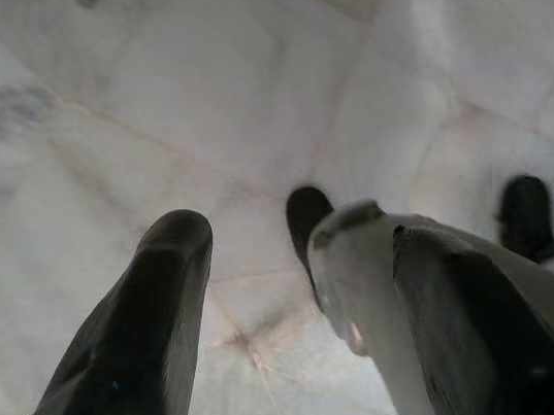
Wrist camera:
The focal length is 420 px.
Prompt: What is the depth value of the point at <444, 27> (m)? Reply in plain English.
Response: From where the picture was taken, the point at <444, 27> is about 0.600 m away.

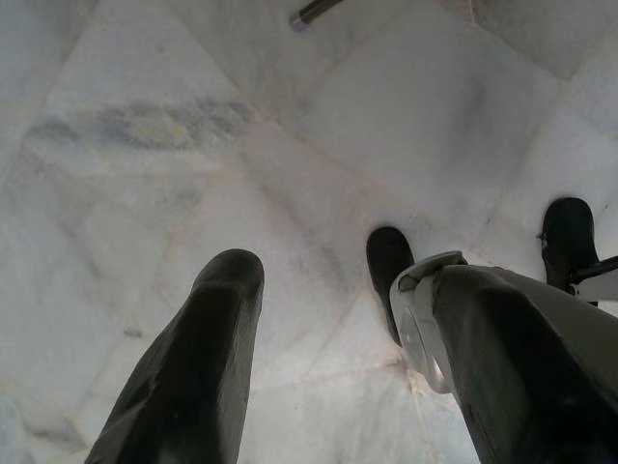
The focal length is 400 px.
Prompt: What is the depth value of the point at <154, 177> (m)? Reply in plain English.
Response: From where the picture was taken, the point at <154, 177> is about 0.638 m away.

